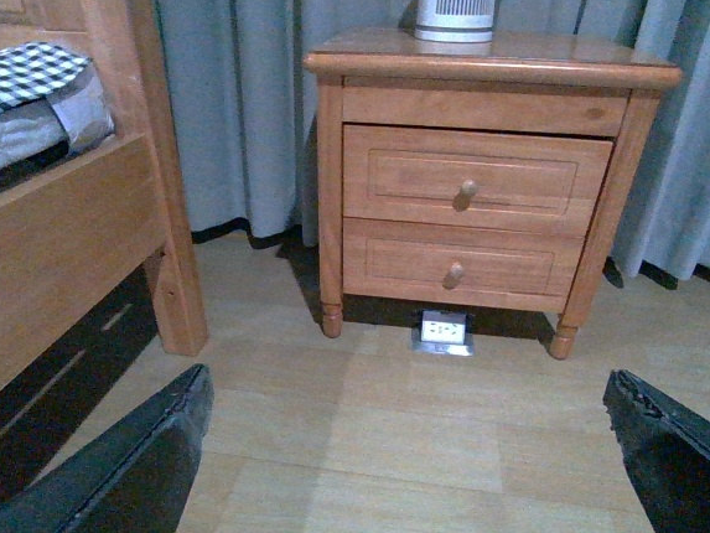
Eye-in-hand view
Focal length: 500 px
Is it the spot at pixel column 148, row 413 or the spot at pixel column 273, row 220 that's farther from the camera?
The spot at pixel column 273, row 220.

Determine whether the spot at pixel column 408, row 83 is positioned at a distance of less than 30 cm from the camera.
Nope.

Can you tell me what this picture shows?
It shows a wooden cabinet with round-knobbed drawers in front of blue-grey curtains, with part of a wooden bed on the left and two dark gripper fingers at the lower edges.

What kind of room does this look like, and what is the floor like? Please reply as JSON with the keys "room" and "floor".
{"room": "bedroom", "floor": "pale wood-look"}

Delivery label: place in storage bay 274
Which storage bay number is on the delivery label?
The label says storage bay 274.

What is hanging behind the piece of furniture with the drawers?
Blue-grey curtains

Can you tell how far the pale wood floor @ column 376, row 449 is from the camera?
About 71.1 cm.

Given 30 cm, is the spot at pixel column 475, row 501 nearer the camera than that?
Nope.

